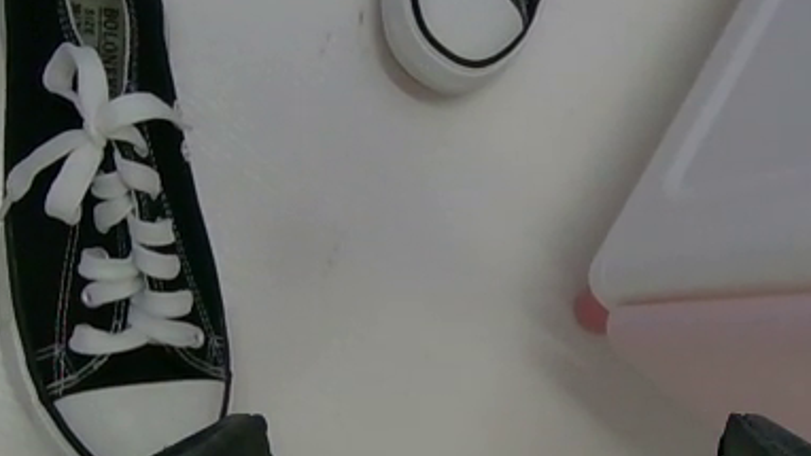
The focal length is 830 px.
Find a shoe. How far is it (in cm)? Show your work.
Pixel: (109, 289)
Opposite edges: (6, 189), (185, 153)
Size in pixels = √((185 - 6)² + (189 - 153)²) = 183 px
Real size ≈ 7.0 cm
Distance = focal length × real size / size in pixels = 830 × 7.0 / 183 = 31.7 cm
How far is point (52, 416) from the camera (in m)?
0.345
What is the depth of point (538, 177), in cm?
49.8
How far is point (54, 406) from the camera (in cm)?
34.4
